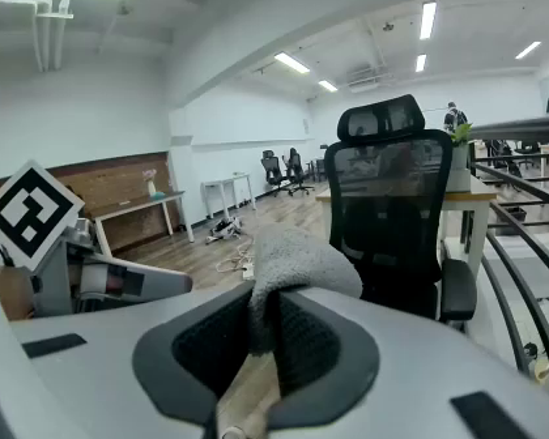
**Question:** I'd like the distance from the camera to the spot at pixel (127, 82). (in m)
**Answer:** Close to 2.10 m.

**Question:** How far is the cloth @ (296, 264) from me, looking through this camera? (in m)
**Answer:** 0.11 m.

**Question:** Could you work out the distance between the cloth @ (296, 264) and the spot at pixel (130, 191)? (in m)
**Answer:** Looks like 3.33 m.

